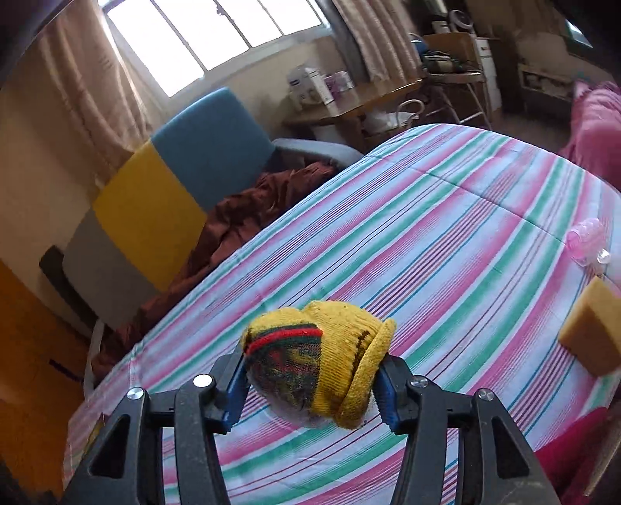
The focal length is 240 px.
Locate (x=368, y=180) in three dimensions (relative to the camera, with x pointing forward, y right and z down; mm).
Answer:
(395, 105, -161)

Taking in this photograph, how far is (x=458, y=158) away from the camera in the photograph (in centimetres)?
32.7

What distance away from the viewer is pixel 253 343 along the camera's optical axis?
0.092 metres

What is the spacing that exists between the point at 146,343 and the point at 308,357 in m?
0.478

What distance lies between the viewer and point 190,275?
56.0 cm

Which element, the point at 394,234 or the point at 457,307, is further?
the point at 394,234

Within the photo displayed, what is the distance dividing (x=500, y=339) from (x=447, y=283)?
0.083 m

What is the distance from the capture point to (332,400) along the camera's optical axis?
0.084 meters

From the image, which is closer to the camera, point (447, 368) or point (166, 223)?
point (447, 368)

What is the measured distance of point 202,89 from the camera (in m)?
0.848

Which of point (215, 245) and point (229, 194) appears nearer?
point (215, 245)

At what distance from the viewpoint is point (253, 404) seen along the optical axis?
0.749 ft

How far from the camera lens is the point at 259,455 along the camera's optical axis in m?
0.184

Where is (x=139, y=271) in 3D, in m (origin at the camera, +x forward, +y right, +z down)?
(0.812, -0.704, 0.003)

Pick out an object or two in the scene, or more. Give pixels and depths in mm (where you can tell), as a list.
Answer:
- yellow sponge (590,334)
- wooden table (357,105): 708 mm
- striped bedsheet (446,241): 247 mm
- rolled yellow knitted sock (326,357): 88 mm
- maroon cloth (233,222): 571 mm

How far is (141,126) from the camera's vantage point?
70.3 cm

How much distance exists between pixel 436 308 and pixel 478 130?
449 millimetres

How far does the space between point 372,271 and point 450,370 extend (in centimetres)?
14.4
